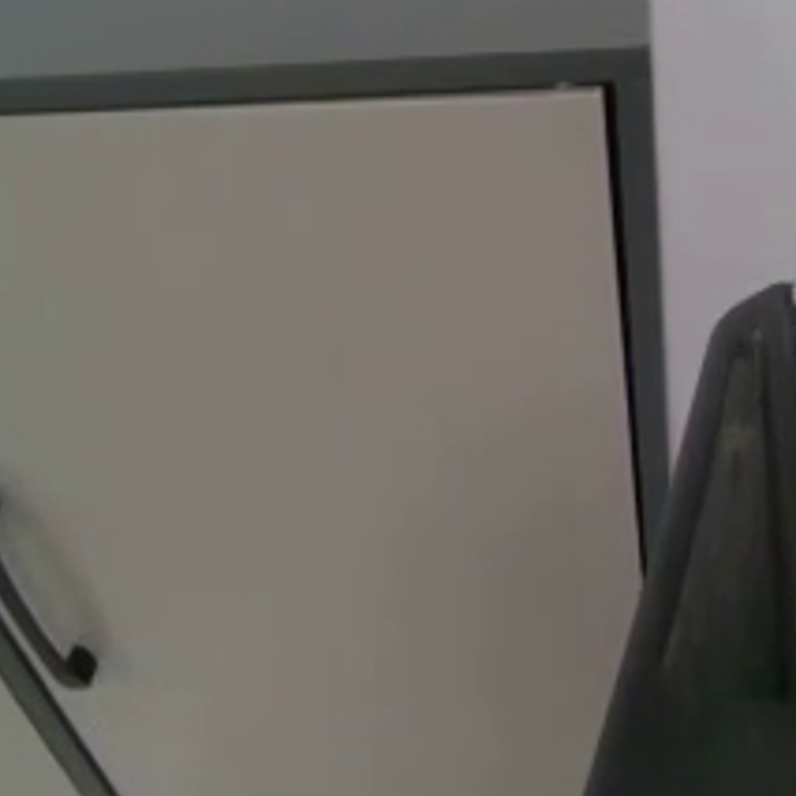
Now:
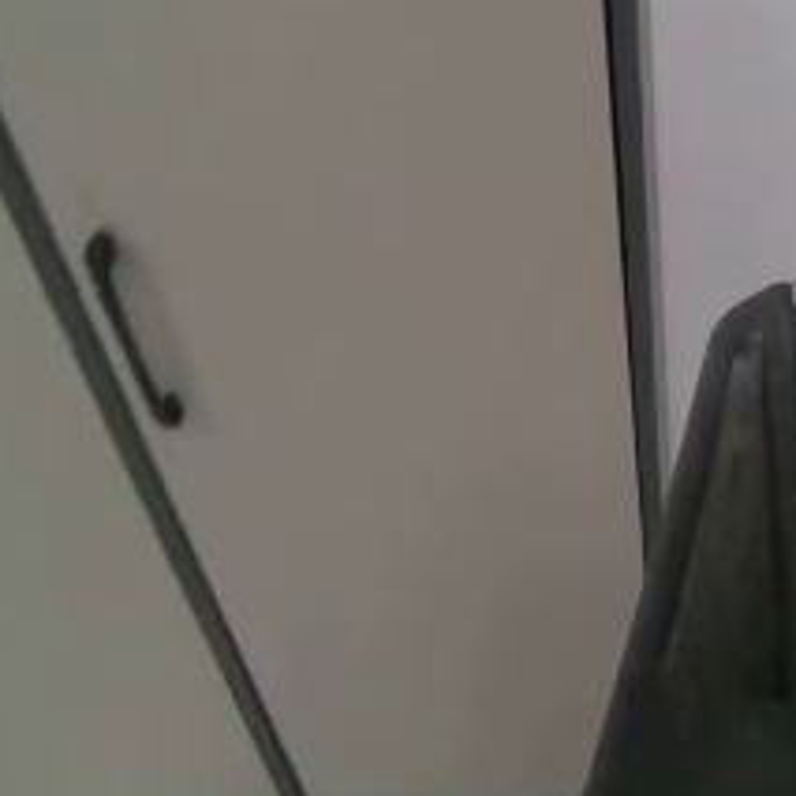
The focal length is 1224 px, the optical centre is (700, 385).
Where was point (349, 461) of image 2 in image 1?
[301, 715]
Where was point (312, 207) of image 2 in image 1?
[239, 449]
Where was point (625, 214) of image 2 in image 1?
[638, 450]
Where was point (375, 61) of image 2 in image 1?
[312, 284]
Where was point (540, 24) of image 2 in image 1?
[525, 238]
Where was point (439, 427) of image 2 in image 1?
[409, 681]
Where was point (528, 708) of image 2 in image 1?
out of view
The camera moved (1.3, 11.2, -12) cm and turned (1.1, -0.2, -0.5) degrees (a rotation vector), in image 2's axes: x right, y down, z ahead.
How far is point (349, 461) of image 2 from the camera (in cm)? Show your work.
Same point in image 1: (301, 715)
Lens distortion: small
With the camera's turn undone = (301, 715) rotated by (-1.1, 0.2, 0.5) degrees = (301, 736)
Disparity in y = 736 − 461 = 275 px
Pixels from centre = 736 − 385 = 351 px
Depth = (focal length × move down − pixels from centre × move ahead) ÷ disparity = (1224 × 11.2 − 351 × (-12)) ÷ 275 = (13708.8 − (-4212)) ÷ 275 = 17920.8 ÷ 275 = 65.2 cm
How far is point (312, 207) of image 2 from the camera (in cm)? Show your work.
Same point in image 1: (239, 449)
Lens distortion: small
With the camera's turn undone = (239, 449) rotated by (-1.1, 0.2, 0.5) degrees = (243, 468)
Disparity in y = 468 − 207 = 261 px
Pixels from centre = 468 − 385 = 83 px
Depth = (focal length × move down − pixels from centre × move ahead) ÷ disparity = (1224 × 11.2 − 83 × (-12)) ÷ 261 = (13708.8 − (-996)) ÷ 261 = 14704.8 ÷ 261 = 56.3 cm
